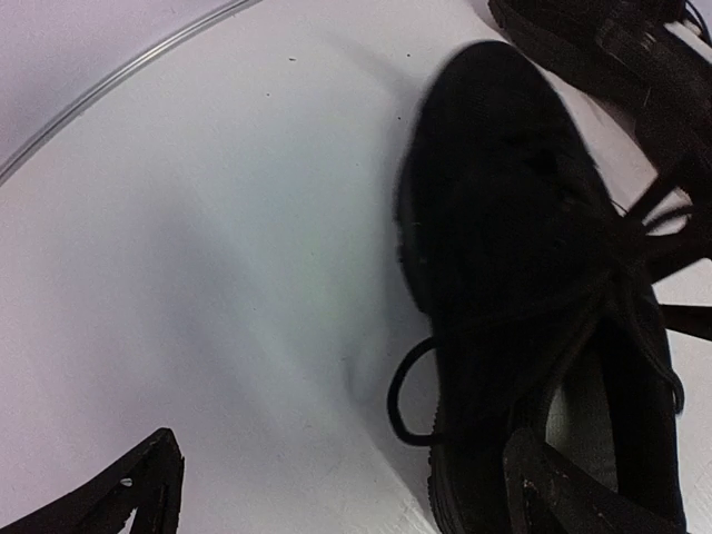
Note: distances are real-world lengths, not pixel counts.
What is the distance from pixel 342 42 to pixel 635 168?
252 mm

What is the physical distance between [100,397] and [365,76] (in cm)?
28.0

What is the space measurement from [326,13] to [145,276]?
0.263 m

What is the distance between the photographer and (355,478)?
16.9 cm

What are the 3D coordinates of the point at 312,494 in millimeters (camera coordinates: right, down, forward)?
(-17, 118, 166)

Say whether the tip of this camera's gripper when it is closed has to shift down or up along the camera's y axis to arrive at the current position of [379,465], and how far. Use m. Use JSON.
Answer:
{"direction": "down", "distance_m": 0.051}

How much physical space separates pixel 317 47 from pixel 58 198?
9.35 inches

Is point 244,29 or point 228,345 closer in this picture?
point 228,345

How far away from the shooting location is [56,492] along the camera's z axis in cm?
16.0

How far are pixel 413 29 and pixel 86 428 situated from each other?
379mm

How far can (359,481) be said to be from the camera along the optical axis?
0.552ft

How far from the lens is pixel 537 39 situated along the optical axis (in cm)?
24.5

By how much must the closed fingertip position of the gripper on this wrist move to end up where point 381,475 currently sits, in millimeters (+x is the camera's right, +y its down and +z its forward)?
(17, 56, 75)

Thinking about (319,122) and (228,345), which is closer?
(228,345)

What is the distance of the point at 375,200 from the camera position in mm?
220

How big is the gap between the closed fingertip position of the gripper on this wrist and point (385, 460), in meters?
0.094

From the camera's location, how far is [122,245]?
21.6cm

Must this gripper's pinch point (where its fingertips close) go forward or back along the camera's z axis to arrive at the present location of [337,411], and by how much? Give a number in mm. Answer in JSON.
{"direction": "forward", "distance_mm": 87}

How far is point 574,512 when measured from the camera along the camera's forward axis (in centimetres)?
5.7

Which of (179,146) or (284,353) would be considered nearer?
(284,353)

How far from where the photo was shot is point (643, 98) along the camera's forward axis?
20.3 centimetres

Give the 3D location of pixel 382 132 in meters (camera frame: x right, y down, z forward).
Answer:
(0.023, -0.083, 0.237)

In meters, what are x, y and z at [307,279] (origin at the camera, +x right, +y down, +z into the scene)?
(-0.021, 0.011, 0.205)

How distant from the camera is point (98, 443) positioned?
17.4 centimetres

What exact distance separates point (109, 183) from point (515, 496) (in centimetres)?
29.1
